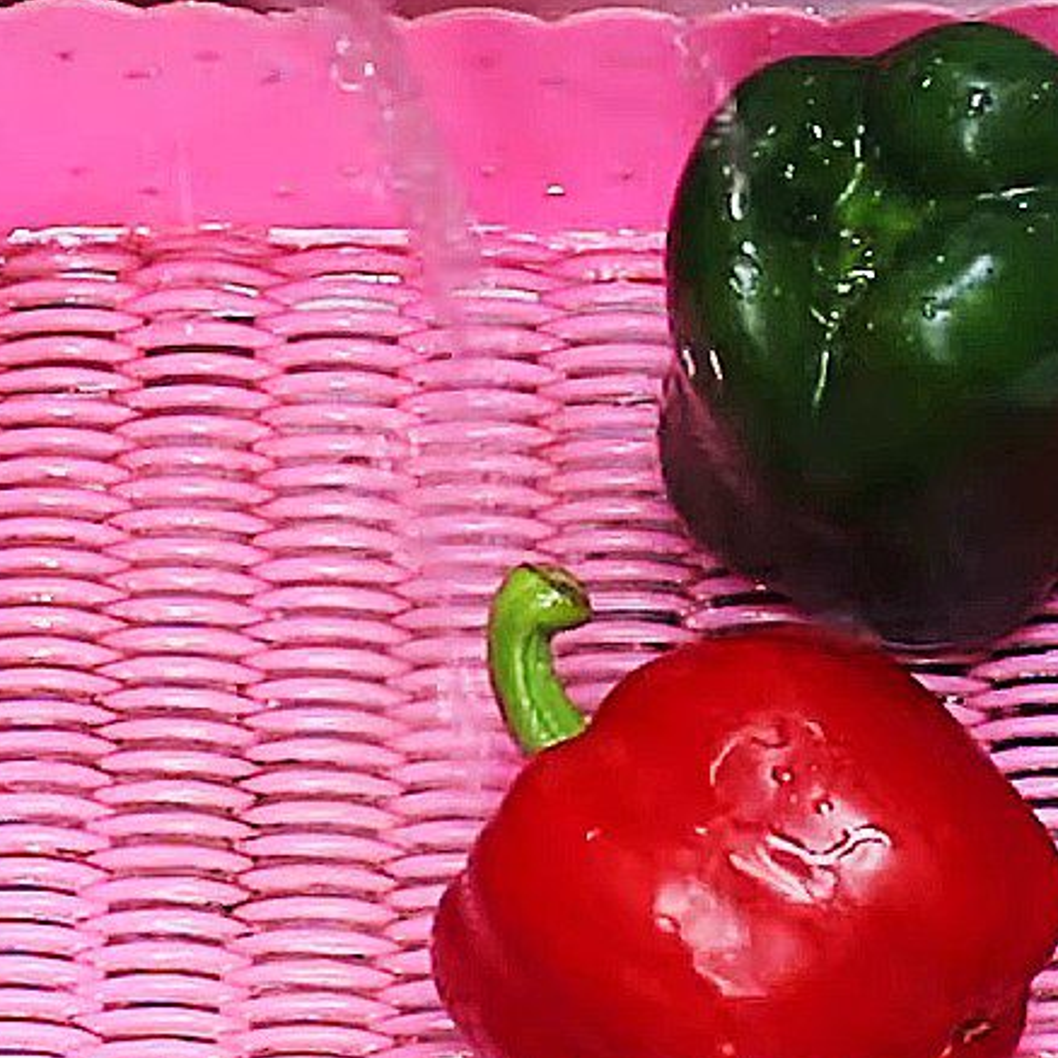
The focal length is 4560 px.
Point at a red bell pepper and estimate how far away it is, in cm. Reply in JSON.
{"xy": [742, 868], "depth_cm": 70.7}
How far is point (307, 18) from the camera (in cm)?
83.0
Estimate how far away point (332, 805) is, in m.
0.790
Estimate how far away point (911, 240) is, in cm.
75.9
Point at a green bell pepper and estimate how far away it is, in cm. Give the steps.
Position in the image: (914, 332)
Opposite edges: (875, 631), (948, 27)
Size in the image = √((948 − 875)² + (631 − 27)²) = 608 px
Actual size ≈ 10.2 cm
Depth = focal length × actual size / size in the image = 4560 × 10.2 / 608 = 76.5 cm
